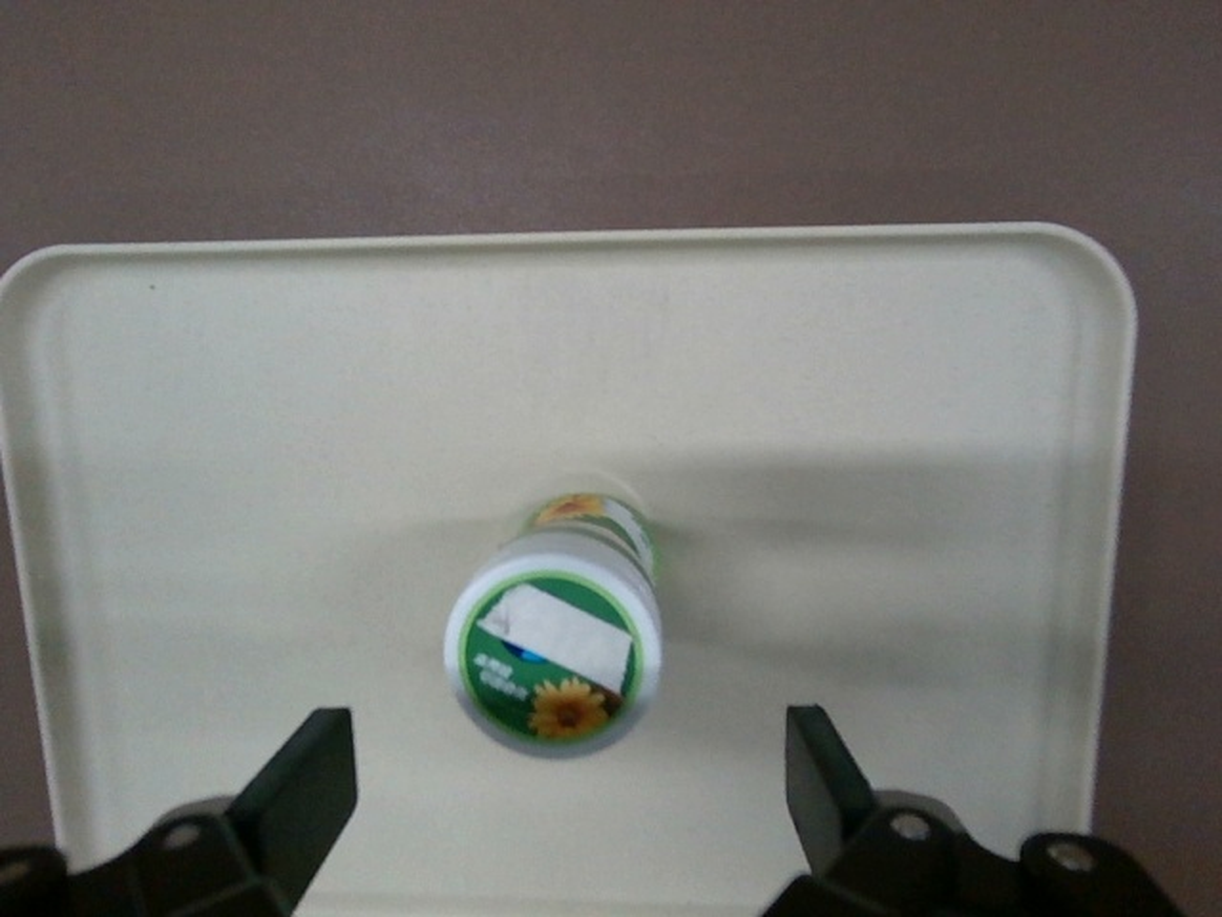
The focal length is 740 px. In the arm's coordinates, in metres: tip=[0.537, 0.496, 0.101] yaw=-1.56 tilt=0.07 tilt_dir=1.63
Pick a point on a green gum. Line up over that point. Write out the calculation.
Green gum: at (556, 644)
Going straight down, the gripper lands at: (582, 680)
Error right in the picture ≈ -0.006 m
Error up in the picture ≈ 0.008 m
Picture right, in the arm's axes = (cos(yaw), sin(yaw)) = (cos(-1.56), sin(-1.56)) = (0.011, -1.000)
Picture up, in the arm's axes = (-sin(yaw), cos(yaw)) = (1.000, 0.011)
Move = error right · picture right + error up · picture up = -0.006 · (0.011, -1.000) + 0.008 · (1.000, 0.011) = (0.008, 0.006) m
New position = tip + move = (0.537, 0.496) + (0.008, 0.006) = (0.545, 0.502) m
Length of the move = √(0.008² + 0.006²) = 0.010 m
Already lined up (within 0.02 m)? 0.010 < 0.02, so yes
